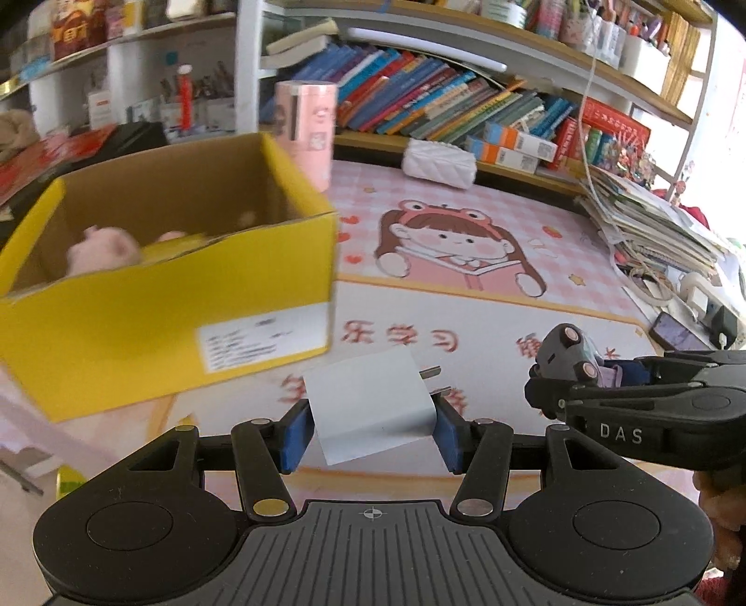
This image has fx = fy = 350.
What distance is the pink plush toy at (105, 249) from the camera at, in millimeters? Approximately 177 millimeters
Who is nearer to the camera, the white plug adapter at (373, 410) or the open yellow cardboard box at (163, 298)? The white plug adapter
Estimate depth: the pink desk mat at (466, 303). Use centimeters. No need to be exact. Approximately 33 centimeters
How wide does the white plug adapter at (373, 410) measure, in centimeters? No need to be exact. Approximately 5 centimeters
